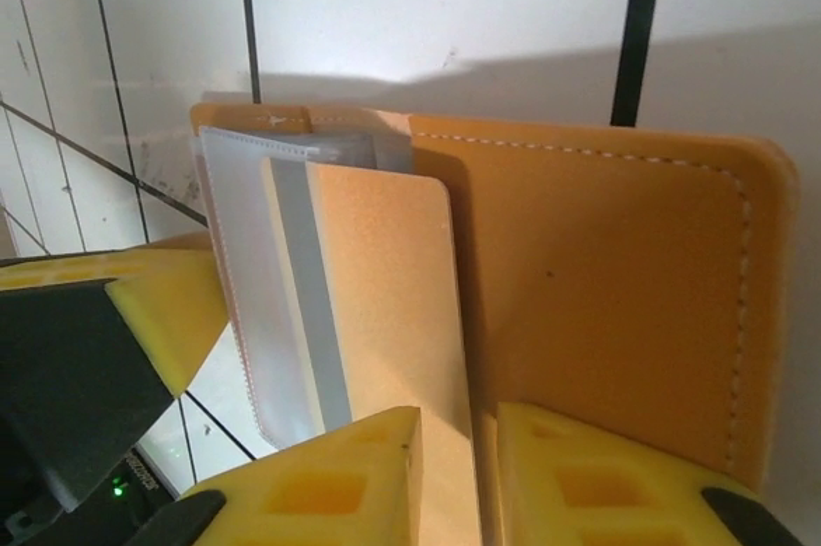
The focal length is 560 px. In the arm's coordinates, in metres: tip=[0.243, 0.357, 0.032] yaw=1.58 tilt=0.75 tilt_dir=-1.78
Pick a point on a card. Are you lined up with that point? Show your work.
Card: at (378, 293)
Going straight down, the gripper lands at: (467, 427)
Offset right in the image: about -0.020 m
Offset up in the image: about 0.020 m
Image right, in the arm's axes = (cos(yaw), sin(yaw)) = (cos(1.58), sin(1.58)) = (-0.009, 1.000)
Image up, in the arm's axes = (-sin(yaw), cos(yaw)) = (-1.000, -0.009)
Move = offset right * image right + offset up * image up = -0.020 * (-0.009, 1.000) + 0.020 * (-1.000, -0.009) = (-0.020, -0.020) m
Goal = tip + move = (0.243, 0.357) + (-0.020, -0.020) = (0.223, 0.337) m
Length of the move = sqrt((-0.020)^2 + (-0.020)^2) = 0.028 m
Lined up (within 0.02 m)? 0.028 >= 0.02, so no
